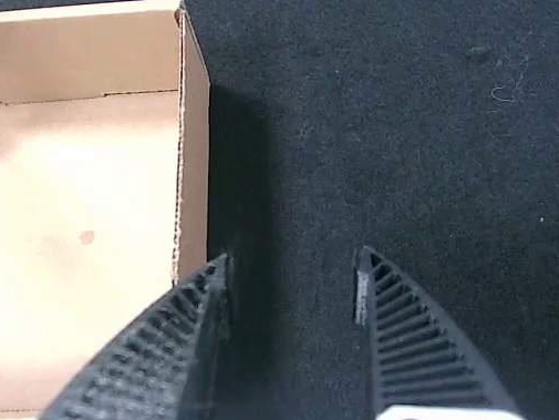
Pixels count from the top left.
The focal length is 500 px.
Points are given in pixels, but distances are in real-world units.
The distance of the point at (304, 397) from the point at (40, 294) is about 113 mm.
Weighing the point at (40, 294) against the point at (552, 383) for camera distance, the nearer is the point at (552, 383).
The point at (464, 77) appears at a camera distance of 219 mm.
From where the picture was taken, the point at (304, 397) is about 182 mm away.
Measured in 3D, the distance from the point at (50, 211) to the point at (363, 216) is 134 mm.
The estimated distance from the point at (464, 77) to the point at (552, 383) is 127 mm.
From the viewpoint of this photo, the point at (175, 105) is 228 mm away.
